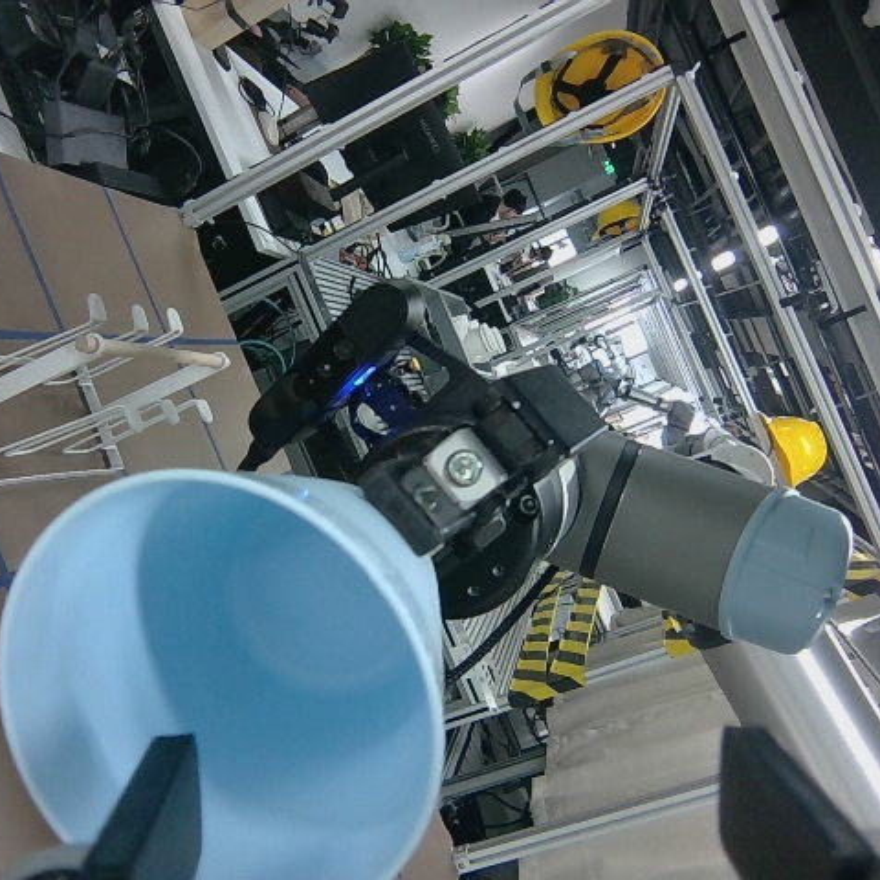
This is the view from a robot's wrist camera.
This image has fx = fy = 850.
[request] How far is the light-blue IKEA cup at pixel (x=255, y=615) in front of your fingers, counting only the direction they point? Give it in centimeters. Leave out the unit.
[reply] 5.9
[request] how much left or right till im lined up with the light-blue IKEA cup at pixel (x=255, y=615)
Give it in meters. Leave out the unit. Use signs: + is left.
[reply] +0.047
